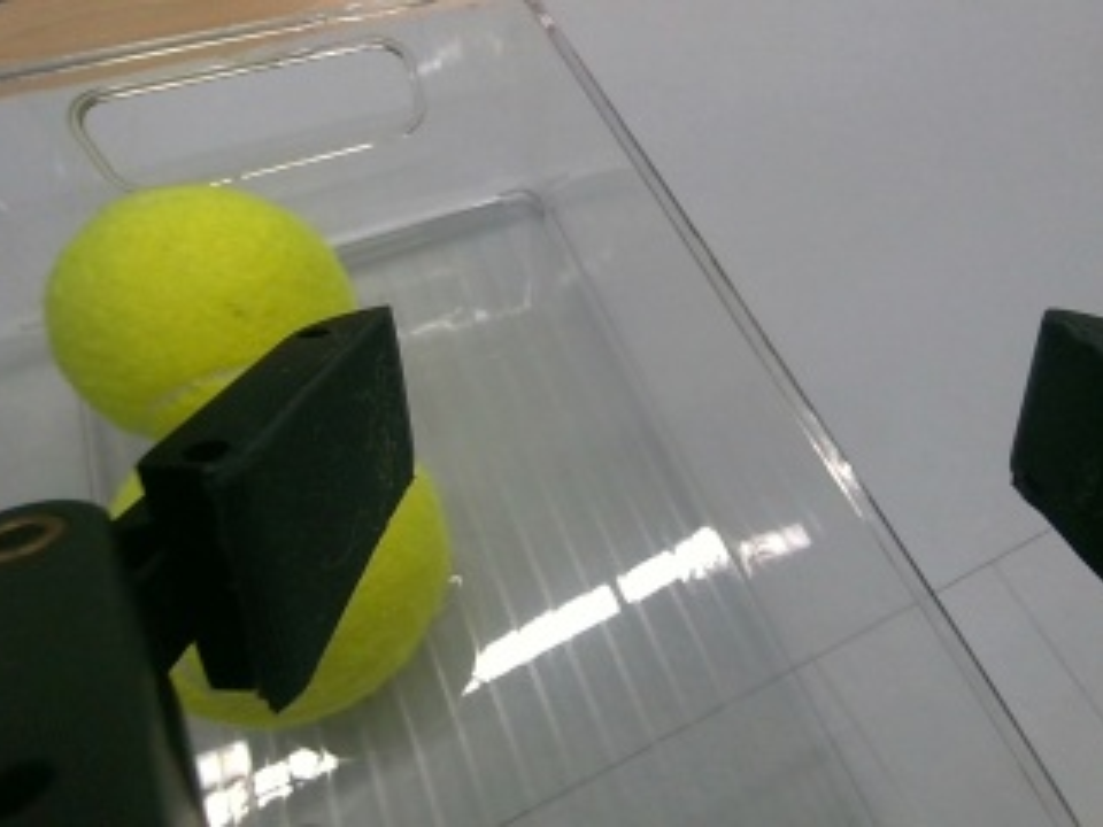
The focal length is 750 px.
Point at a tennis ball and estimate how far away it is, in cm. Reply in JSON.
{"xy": [194, 270], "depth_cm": 16.0}
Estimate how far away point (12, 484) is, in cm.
19.8
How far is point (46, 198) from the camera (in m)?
0.204
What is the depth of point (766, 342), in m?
0.241
